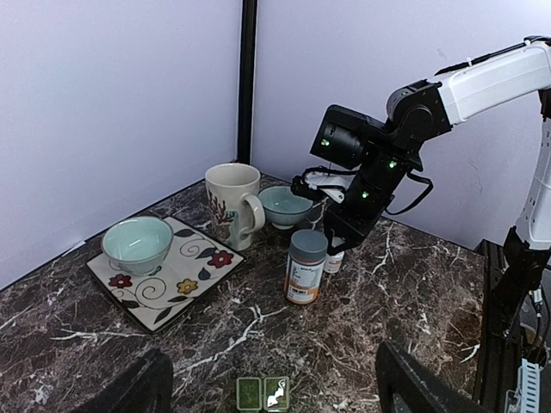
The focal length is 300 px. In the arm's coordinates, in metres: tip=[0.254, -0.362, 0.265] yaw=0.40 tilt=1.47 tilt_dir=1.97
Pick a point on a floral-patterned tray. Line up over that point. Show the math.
Floral-patterned tray: at (198, 261)
Spot straight below the gripper: below the image
Gap right in the image ≈ -0.111 m
Gap up in the image ≈ 0.321 m
Image right, in the arm's axes = (cos(yaw), sin(yaw)) = (cos(0.40), sin(0.40)) = (0.921, 0.389)
Image up, in the arm's axes = (-sin(yaw), cos(yaw)) = (-0.389, 0.921)
Move = gap right × image right + gap up × image up = -0.111 × (0.921, 0.389) + 0.321 × (-0.389, 0.921) = (-0.227, 0.252) m
New position = tip + move = (0.254, -0.362) + (-0.227, 0.252) = (0.027, -0.110) m
Length of the move = √((-0.227)² + 0.252²) = 0.339 m
Lined up before moving (within 0.02 m)? 0.339 ≥ 0.02, so no
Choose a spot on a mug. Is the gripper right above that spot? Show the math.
Mug: at (226, 215)
Spot straight below the gripper: below the image
Gap right in the image ≈ -0.065 m
Gap up in the image ≈ 0.358 m
Image right, in the arm's axes = (cos(yaw), sin(yaw)) = (cos(0.40), sin(0.40)) = (0.921, 0.389)
Image up, in the arm's axes = (-sin(yaw), cos(yaw)) = (-0.389, 0.921)
Move = gap right × image right + gap up × image up = -0.065 × (0.921, 0.389) + 0.358 × (-0.389, 0.921) = (-0.199, 0.304) m
New position = tip + move = (0.254, -0.362) + (-0.199, 0.304) = (0.055, -0.058) m
Length of the move = √((-0.199)² + 0.304²) = 0.363 m
Lined up (within 0.02 m)? 0.363 ≥ 0.02, so no
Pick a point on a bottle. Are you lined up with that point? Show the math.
Bottle: at (308, 243)
Spot straight below the gripper: below the image
Gap right in the image ≈ 0.056 m
Gap up in the image ≈ 0.262 m
Image right, in the arm's axes = (cos(yaw), sin(yaw)) = (cos(0.40), sin(0.40)) = (0.921, 0.389)
Image up, in the arm's axes = (-sin(yaw), cos(yaw)) = (-0.389, 0.921)
Move = gap right × image right + gap up × image up = 0.056 × (0.921, 0.389) + 0.262 × (-0.389, 0.921) = (-0.050, 0.263) m
New position = tip + move = (0.254, -0.362) + (-0.050, 0.263) = (0.204, -0.099) m
Length of the move = √((-0.050)² + 0.263²) = 0.268 m
Lined up (within 0.02 m)? 0.268 ≥ 0.02, so no
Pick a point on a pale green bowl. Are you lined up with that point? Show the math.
Pale green bowl: at (136, 244)
Spot straight below the gripper: below the image
Gap right in the image ≈ -0.215 m
Gap up in the image ≈ 0.315 m
Image right, in the arm's axes = (cos(yaw), sin(yaw)) = (cos(0.40), sin(0.40)) = (0.921, 0.389)
Image up, in the arm's axes = (-sin(yaw), cos(yaw)) = (-0.389, 0.921)
Move = gap right × image right + gap up × image up = -0.215 × (0.921, 0.389) + 0.315 × (-0.389, 0.921) = (-0.321, 0.206) m
New position = tip + move = (0.254, -0.362) + (-0.321, 0.206) = (-0.067, -0.156) m
Length of the move = √((-0.321)² + 0.206²) = 0.381 m
Lined up (within 0.02 m)? 0.381 ≥ 0.02, so no
